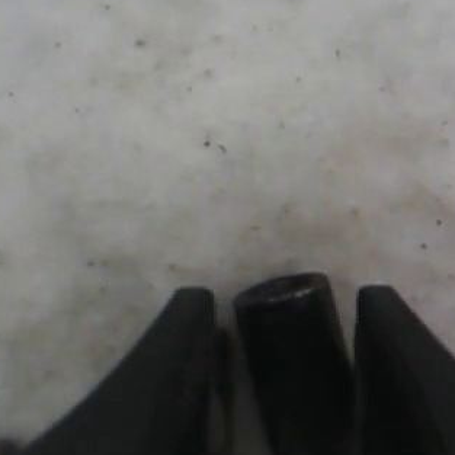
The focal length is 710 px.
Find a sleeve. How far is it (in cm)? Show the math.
Location: (297, 399)
Opposite edges: (256, 398), (352, 374)
Apparent size = sqrt((352 - 256)**2 + (398 - 374)**2) = 99 px
True size ~ 1.6 cm
Depth = focal length * true size / apparent size = 710 * 1.6 / 99 = 11.5 cm
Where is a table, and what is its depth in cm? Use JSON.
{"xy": [256, 42], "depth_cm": 13.0}
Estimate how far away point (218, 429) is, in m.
0.12
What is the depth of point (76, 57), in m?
0.13
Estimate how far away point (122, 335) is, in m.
0.13
